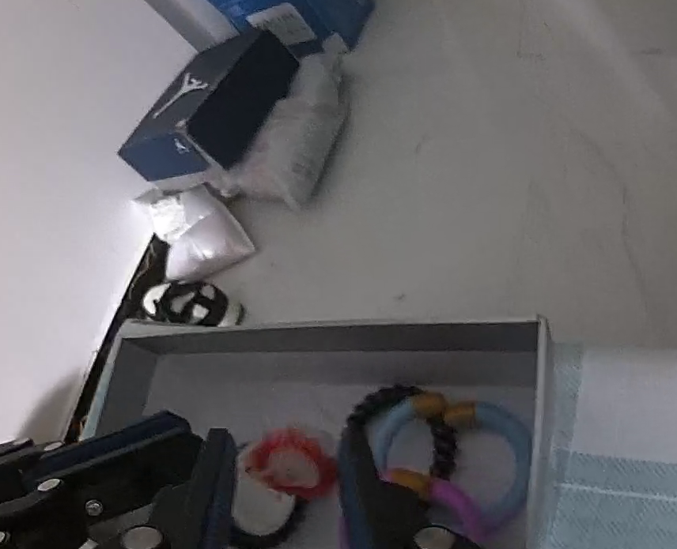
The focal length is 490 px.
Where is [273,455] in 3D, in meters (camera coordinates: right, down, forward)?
(-0.027, 0.077, 0.196)

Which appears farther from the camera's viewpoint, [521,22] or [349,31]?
[349,31]

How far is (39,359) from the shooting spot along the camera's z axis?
0.839 meters

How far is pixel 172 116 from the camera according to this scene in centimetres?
88.2

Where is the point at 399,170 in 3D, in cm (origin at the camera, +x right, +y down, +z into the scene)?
(11.3, -19.0, 86.8)

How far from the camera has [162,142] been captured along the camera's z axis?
2.804 feet

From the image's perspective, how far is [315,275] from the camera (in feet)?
2.761

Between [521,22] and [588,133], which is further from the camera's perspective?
[521,22]

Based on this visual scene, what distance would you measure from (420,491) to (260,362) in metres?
0.088

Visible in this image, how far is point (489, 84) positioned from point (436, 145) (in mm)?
181

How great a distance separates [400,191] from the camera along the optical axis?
2.758 ft

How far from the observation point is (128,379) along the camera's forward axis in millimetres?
205

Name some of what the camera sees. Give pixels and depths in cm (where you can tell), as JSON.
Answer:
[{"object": "dark bead string", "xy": [372, 404]}, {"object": "red frilly ring", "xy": [285, 460]}, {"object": "gray box", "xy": [337, 342], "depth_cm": 16.3}]

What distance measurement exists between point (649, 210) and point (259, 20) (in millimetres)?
998

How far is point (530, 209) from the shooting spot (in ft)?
2.290

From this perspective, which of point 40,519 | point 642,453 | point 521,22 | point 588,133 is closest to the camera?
point 40,519

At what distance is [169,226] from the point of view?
962mm

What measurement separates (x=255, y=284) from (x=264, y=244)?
89 mm
